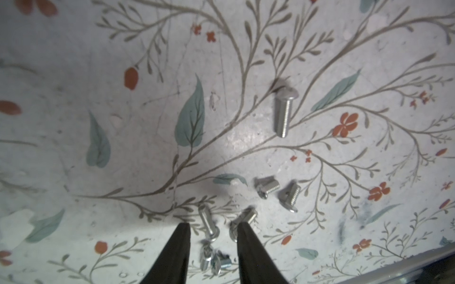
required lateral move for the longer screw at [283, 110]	Right
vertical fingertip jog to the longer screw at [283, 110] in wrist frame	Up by 0.064 m
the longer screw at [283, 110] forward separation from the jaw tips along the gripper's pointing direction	0.018 m
